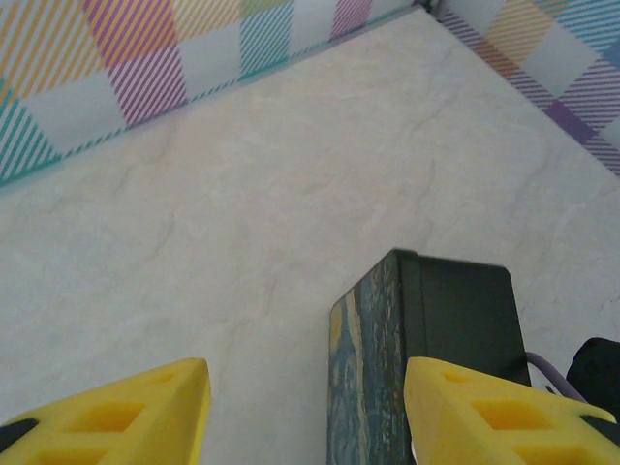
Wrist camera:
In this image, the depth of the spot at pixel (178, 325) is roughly 38 cm.
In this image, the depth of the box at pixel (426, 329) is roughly 24 cm.
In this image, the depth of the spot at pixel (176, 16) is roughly 41 cm.
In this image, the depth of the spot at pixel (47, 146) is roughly 43 cm.
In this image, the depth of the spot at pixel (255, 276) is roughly 42 cm.
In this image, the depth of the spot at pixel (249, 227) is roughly 44 cm.
